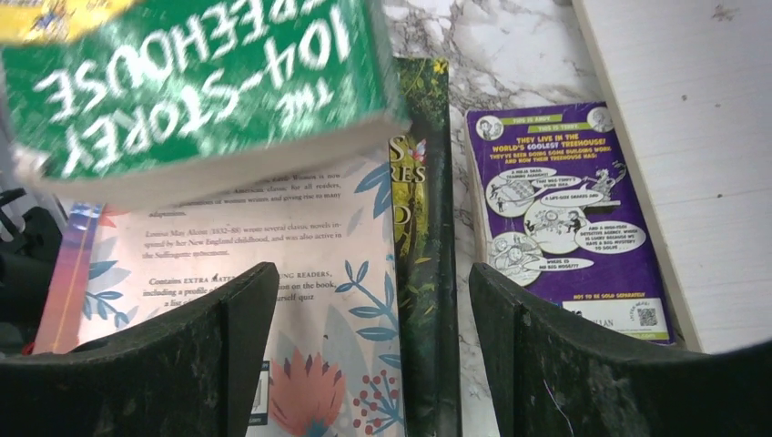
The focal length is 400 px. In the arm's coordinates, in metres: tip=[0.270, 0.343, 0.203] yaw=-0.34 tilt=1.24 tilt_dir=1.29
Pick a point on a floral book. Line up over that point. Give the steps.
Floral book: at (307, 222)
Where the gripper would land: (378, 278)
Gap right in the picture ≈ -0.030 m
Gap up in the picture ≈ 0.024 m
Picture right, in the arm's axes = (cos(yaw), sin(yaw)) = (cos(-0.34), sin(-0.34)) = (0.943, -0.333)
Picture up, in the arm's axes = (-sin(yaw), cos(yaw)) = (0.333, 0.943)
Move = gap right × picture right + gap up × picture up = -0.030 × (0.943, -0.333) + 0.024 × (0.333, 0.943) = (-0.020, 0.033) m
Goal = tip + move = (0.270, 0.343) + (-0.020, 0.033) = (0.250, 0.376) m
Length of the move = √((-0.020)² + 0.033²) = 0.039 m
Already lined up (within 0.02 m)? 0.039 ≥ 0.02, so no
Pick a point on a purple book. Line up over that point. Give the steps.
Purple book: at (563, 240)
Where the gripper would land: (378, 278)
Gap right in the picture ≈ 0.114 m
Gap up in the picture ≈ 0.054 m
Picture right, in the arm's axes = (cos(yaw), sin(yaw)) = (cos(-0.34), sin(-0.34)) = (0.943, -0.333)
Picture up, in the arm's axes = (-sin(yaw), cos(yaw)) = (0.333, 0.943)
Move = gap right × picture right + gap up × picture up = 0.114 × (0.943, -0.333) + 0.054 × (0.333, 0.943) = (0.125, 0.013) m
Goal = tip + move = (0.270, 0.343) + (0.125, 0.013) = (0.395, 0.356) m
Length of the move = √(0.125² + 0.013²) = 0.126 m
Already lined up (within 0.02 m)? 0.126 ≥ 0.02, so no
